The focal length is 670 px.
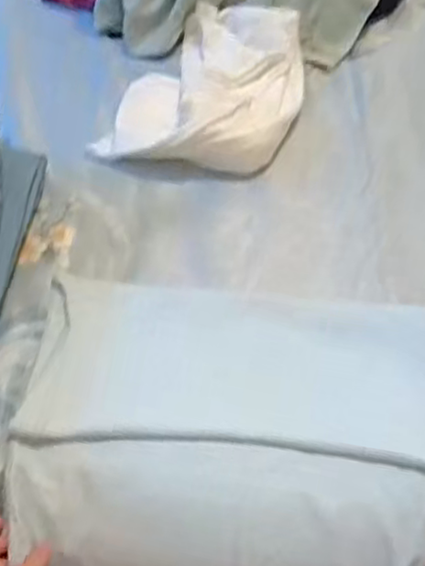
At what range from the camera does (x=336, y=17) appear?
35.62 inches

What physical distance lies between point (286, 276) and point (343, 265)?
6.3 cm

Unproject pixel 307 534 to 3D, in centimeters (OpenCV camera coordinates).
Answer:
(8.1, 21.5, 55.8)

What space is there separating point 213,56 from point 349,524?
61.5 centimetres

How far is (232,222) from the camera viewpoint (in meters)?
0.748

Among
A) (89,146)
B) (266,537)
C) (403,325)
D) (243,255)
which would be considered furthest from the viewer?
(89,146)

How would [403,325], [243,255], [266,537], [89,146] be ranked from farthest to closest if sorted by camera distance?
[89,146] > [243,255] > [403,325] > [266,537]

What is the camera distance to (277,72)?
85.4 cm

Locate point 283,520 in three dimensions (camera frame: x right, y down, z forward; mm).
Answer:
(61, 203, 557)

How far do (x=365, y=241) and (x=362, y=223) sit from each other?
2.4 cm

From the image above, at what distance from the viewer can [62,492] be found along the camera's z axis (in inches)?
22.43

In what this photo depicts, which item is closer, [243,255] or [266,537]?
[266,537]

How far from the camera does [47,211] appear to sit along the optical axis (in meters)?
0.753

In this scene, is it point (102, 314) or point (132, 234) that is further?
point (132, 234)

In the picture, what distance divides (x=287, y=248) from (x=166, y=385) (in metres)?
0.210

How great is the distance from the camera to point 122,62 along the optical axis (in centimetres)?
91.2

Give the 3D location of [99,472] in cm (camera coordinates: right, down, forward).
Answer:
(-9.7, 16.3, 55.7)

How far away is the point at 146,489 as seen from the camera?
21.96 inches

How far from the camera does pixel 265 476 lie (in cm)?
55.9

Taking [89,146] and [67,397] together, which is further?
[89,146]

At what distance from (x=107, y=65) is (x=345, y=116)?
32.0cm

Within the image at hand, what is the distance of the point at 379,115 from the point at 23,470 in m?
0.589

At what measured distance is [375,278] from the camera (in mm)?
707
